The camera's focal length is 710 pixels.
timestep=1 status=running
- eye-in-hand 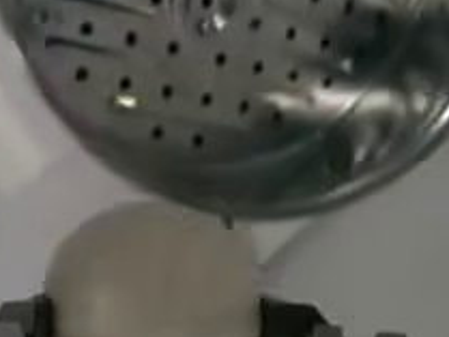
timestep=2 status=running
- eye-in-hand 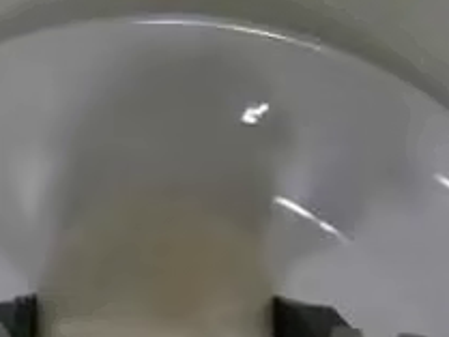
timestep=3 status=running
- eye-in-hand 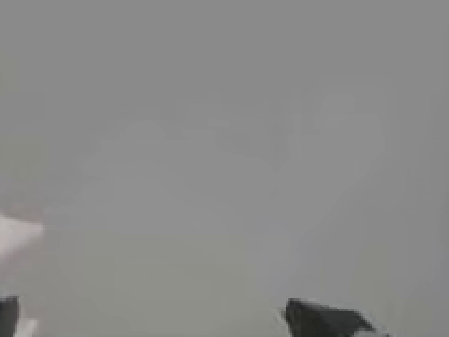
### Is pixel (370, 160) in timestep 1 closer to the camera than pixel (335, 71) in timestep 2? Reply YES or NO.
NO

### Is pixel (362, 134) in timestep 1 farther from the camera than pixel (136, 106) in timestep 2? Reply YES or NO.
YES

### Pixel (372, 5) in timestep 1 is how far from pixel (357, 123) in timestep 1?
2.9 in

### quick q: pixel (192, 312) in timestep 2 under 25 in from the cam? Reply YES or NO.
YES

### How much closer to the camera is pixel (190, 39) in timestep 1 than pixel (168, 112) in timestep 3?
9.4 in

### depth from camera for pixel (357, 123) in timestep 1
15.9 in

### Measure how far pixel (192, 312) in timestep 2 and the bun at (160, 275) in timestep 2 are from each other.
0.9 in

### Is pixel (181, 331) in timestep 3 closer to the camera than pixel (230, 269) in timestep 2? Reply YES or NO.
NO

